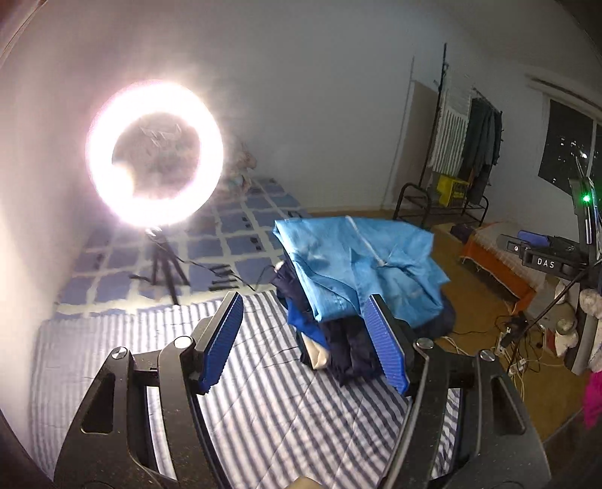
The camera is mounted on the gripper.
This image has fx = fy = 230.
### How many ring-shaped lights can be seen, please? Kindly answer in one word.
One

### How much farther into the scene does the spot at pixel x=335, y=104 lie than the spot at pixel x=317, y=347? Tell me briefly.
Looks like 1173 millimetres.

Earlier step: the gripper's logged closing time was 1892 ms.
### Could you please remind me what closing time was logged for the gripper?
1892 ms

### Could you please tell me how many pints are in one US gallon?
8 pints

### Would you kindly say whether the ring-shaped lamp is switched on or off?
Switched on

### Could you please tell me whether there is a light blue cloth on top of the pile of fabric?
Yes, a light blue cloth lies on top of the pile.

